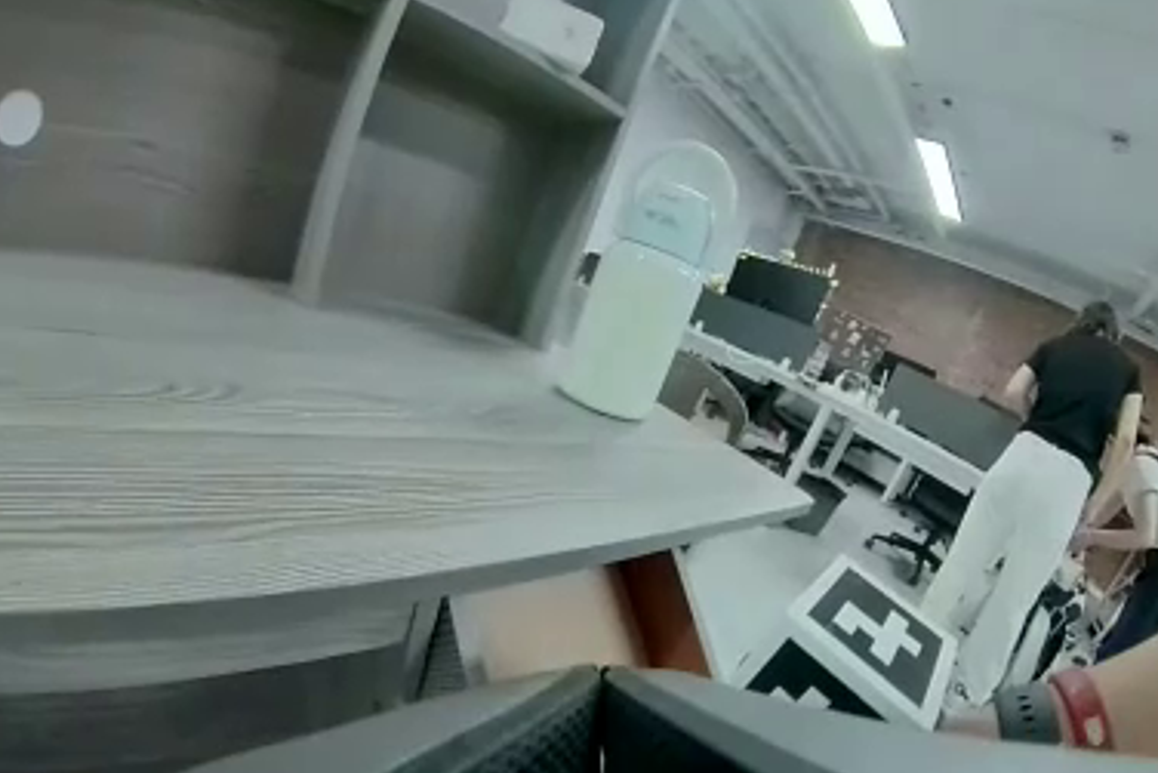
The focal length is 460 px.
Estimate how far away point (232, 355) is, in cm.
20.8
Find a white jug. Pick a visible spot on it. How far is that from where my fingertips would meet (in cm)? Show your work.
Where the fingertips would meet: pixel (620, 658), depth ≈ 11.0 cm
White jug: pixel (645, 294), depth ≈ 32.1 cm
Ahead = object depth − fingertip depth = 32.1 − 11.0 = 21.1 cm
Right of the fingertips ≈ 3.2 cm
Down from the fingertips ≈ -16.1 cm
Total distance = √(ahead² + right² + down²) = √(21.1² + 3.2² + (-16.1)²) = 26.7 cm
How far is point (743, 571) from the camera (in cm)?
171.8
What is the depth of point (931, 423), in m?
1.669
